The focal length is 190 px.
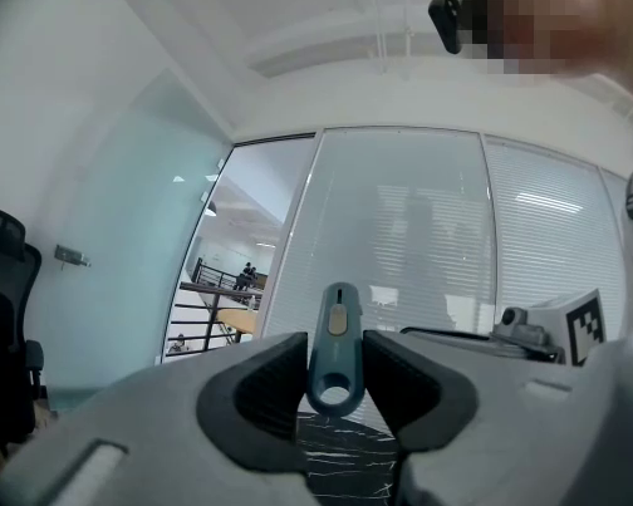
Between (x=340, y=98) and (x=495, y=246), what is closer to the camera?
(x=495, y=246)

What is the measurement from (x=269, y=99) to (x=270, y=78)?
23.46 inches

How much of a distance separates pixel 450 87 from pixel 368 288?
1689mm

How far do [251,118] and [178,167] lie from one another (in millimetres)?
864

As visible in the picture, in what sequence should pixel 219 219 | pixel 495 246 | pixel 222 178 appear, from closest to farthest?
pixel 495 246, pixel 222 178, pixel 219 219

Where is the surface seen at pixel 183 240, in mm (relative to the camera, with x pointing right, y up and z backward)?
(-1061, 92, -1374)

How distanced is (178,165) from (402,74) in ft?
6.499

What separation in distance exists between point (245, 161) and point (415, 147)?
167.4 centimetres

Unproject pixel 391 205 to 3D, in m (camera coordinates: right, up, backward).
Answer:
(0.384, 0.247, -0.911)

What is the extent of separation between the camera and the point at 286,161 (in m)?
1.805

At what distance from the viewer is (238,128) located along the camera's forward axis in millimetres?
1592

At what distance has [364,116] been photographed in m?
1.127

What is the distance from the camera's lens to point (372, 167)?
100.9 cm

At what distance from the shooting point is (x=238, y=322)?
5.837 ft

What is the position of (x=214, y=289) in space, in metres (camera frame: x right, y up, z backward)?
(-1.158, -0.414, -2.025)

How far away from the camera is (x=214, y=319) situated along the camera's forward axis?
2.030 m

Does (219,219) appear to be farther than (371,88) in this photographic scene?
Yes

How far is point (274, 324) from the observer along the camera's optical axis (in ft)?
3.130

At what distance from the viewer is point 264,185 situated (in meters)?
2.289

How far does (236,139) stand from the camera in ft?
5.038

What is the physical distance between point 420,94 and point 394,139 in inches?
22.28

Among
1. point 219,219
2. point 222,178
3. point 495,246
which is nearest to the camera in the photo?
point 495,246

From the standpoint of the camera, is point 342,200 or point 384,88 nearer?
point 342,200
